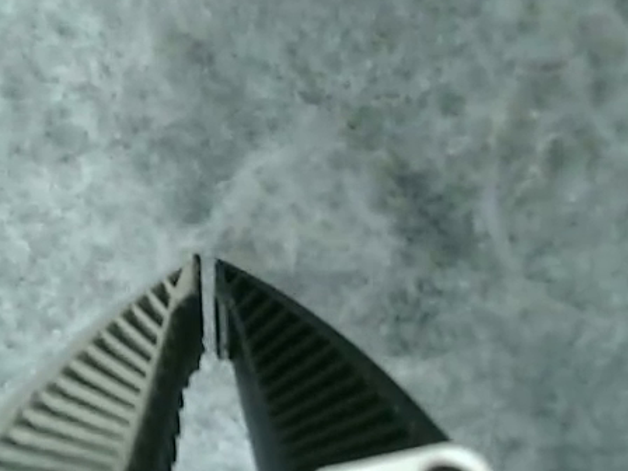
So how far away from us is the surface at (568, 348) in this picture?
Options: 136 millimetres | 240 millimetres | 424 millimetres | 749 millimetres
136 millimetres
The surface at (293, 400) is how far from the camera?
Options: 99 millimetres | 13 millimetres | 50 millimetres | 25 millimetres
99 millimetres
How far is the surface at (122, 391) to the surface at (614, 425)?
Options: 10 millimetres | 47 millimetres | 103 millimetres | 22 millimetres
103 millimetres
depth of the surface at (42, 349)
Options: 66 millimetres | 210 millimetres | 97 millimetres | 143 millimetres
143 millimetres
